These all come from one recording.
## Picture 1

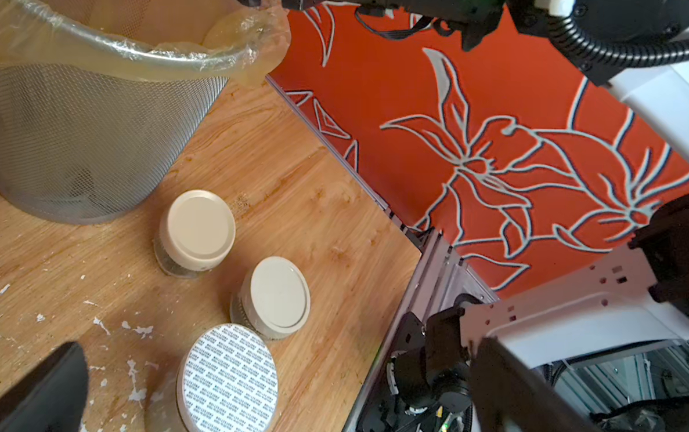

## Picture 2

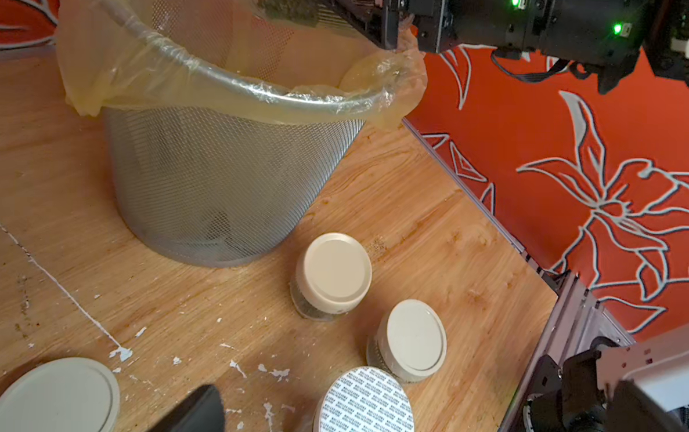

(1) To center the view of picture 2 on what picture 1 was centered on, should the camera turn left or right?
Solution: Right
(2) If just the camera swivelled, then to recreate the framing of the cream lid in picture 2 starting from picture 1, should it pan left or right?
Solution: Left
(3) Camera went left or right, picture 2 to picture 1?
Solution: Right
